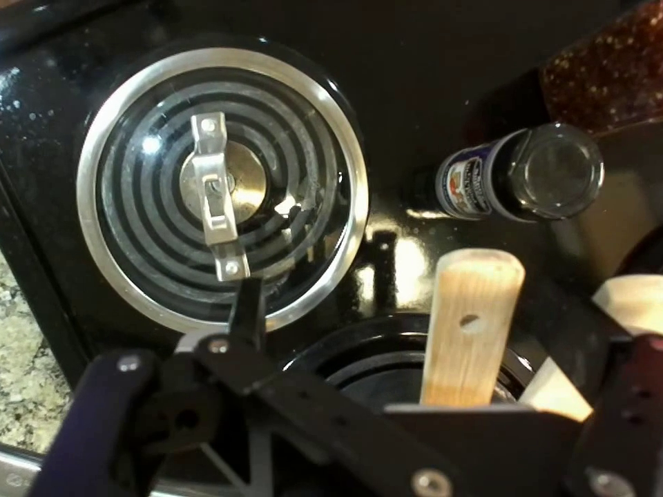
Okay, how far behind the surface at column 180, row 377 does the surface at column 228, row 246 sit? About 7.2 inches further away.
So how far away from us is the surface at column 640, row 292 in this picture? About 5.9 inches from the camera.
Tell me how far into the scene the surface at column 153, row 166 sits, measured from the camera. The depth is 12.3 inches.
